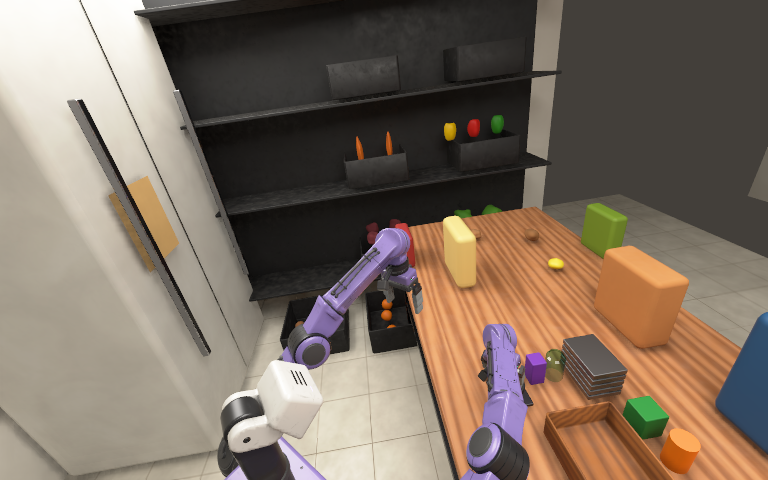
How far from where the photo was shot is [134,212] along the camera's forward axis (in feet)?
4.551

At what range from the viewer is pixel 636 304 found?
3.834ft

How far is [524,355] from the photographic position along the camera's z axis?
4.097ft

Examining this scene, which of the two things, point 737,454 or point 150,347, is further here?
point 150,347

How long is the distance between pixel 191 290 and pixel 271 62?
158.4 cm

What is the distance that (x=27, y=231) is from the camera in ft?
4.017

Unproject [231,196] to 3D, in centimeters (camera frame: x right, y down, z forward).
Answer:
(-122.4, -34.9, 262.0)

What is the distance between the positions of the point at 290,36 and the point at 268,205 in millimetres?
1142

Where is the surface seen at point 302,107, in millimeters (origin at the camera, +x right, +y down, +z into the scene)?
(-536, -871, 2145)

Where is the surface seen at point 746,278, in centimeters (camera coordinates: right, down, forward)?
(291.8, 31.0, 262.8)

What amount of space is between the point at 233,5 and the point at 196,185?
1.074 metres

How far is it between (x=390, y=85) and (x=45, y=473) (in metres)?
2.978

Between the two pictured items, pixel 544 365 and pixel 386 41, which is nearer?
pixel 544 365

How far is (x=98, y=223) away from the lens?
4.263 ft

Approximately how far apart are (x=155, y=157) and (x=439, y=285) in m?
1.648

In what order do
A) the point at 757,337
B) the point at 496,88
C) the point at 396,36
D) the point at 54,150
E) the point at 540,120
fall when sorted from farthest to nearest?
the point at 540,120
the point at 496,88
the point at 396,36
the point at 54,150
the point at 757,337

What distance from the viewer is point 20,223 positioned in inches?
47.58

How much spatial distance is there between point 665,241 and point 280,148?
3.721m

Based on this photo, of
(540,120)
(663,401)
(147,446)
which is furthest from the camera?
(540,120)

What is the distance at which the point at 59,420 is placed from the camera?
1668 mm

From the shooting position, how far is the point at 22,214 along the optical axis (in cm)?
119.5

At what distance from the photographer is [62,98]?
122.9 centimetres

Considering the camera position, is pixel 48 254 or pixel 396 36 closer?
pixel 48 254
